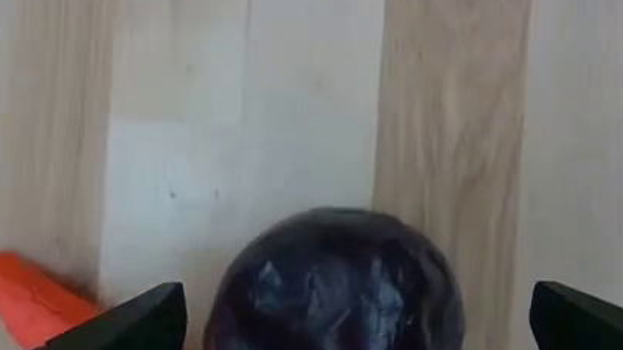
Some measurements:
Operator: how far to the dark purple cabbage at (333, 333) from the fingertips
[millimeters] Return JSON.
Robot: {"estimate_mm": 10}
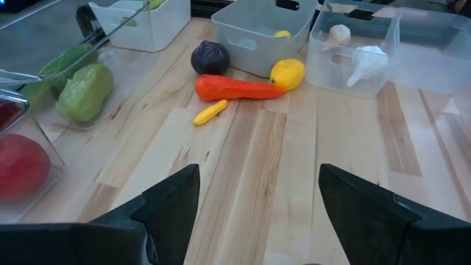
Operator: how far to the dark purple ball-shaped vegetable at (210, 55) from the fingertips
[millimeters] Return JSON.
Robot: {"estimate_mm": 319}
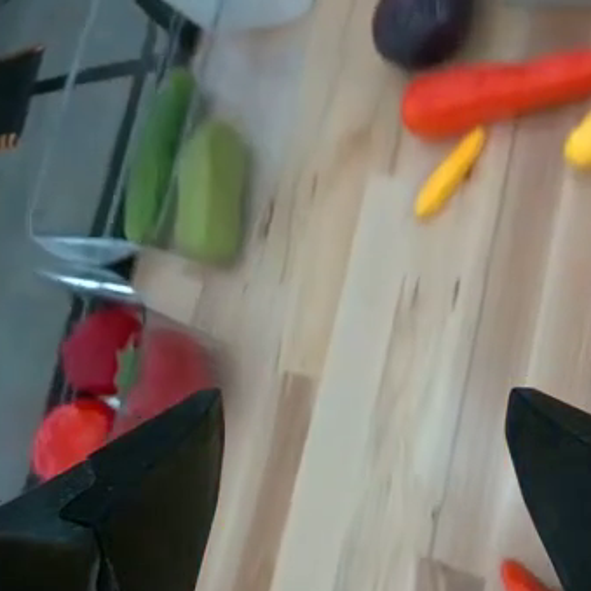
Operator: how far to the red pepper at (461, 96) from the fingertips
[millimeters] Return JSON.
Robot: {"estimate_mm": 292}
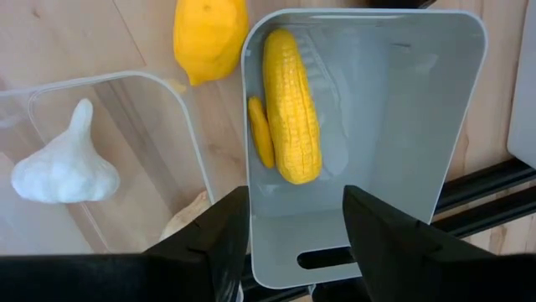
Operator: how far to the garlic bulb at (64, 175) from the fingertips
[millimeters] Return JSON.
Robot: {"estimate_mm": 155}
